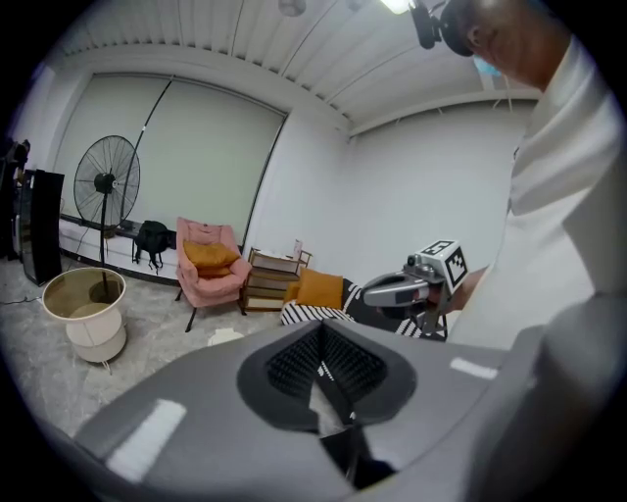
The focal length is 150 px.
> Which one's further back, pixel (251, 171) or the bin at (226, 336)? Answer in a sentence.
Between the bin at (226, 336) and pixel (251, 171), the one that lies farther from the camera is pixel (251, 171).
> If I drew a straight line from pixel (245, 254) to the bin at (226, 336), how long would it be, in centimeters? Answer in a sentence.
Measured point to point, pixel (245, 254) and the bin at (226, 336) are 126.4cm apart.
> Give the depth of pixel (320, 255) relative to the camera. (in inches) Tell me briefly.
Pixel (320, 255) appears at a camera distance of 85.7in.
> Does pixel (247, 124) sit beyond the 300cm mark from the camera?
No
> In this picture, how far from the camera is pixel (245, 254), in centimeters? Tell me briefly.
From the viewpoint of this photo, pixel (245, 254) is 181.8cm away.
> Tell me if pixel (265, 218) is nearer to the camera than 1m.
No
